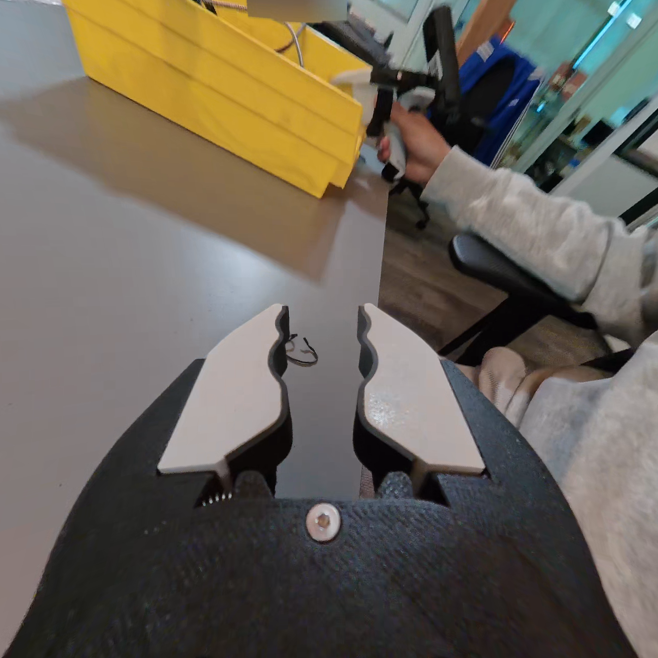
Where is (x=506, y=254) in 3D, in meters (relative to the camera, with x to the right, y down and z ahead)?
(0.234, -0.099, 0.376)

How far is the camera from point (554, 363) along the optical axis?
1.824 m

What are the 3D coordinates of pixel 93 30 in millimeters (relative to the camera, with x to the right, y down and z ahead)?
(-213, -271, 255)

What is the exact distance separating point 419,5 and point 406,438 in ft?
21.739

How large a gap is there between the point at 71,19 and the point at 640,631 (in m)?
0.635

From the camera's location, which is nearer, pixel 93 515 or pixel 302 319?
pixel 93 515

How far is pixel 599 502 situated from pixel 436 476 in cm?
25.2

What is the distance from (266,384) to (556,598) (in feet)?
0.233

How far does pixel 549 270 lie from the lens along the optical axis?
0.354m

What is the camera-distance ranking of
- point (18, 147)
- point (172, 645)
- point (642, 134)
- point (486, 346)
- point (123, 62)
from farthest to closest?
point (642, 134) → point (486, 346) → point (123, 62) → point (18, 147) → point (172, 645)

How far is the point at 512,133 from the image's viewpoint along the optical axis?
5.872ft

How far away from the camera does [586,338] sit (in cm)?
222.4

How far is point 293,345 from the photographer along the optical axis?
0.668ft

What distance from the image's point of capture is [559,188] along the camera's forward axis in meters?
2.745

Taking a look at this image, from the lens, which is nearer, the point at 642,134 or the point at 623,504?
the point at 623,504

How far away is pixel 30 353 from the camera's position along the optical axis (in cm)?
13.8

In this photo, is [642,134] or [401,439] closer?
[401,439]

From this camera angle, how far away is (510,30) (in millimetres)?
4212

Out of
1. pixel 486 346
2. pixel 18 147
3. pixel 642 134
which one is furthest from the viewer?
pixel 642 134

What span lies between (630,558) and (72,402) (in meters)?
0.351

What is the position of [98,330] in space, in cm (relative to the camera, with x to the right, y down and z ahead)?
(-12.8, 0.1, 15.7)

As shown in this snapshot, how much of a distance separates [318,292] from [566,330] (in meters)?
2.660

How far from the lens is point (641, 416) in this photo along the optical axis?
0.229m
